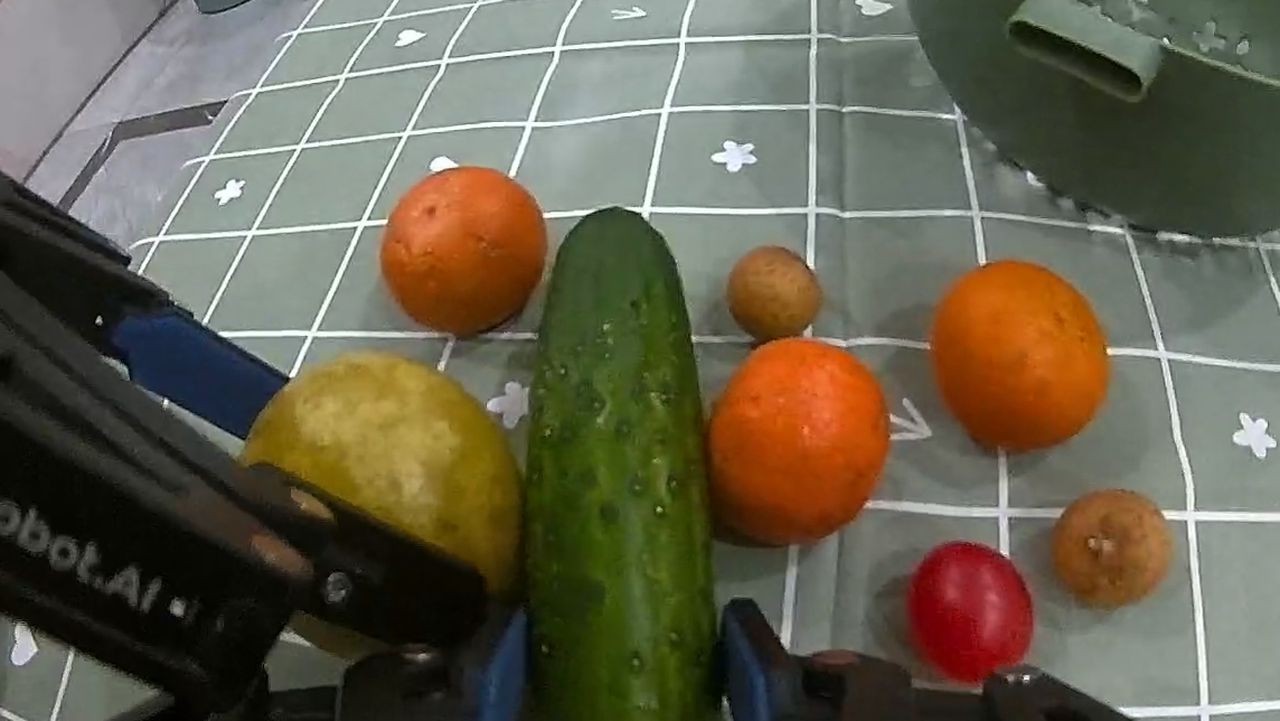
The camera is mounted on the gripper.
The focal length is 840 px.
From this photo, how wide is the orange at column 798, row 429? No need to be exact. About 36 millimetres.
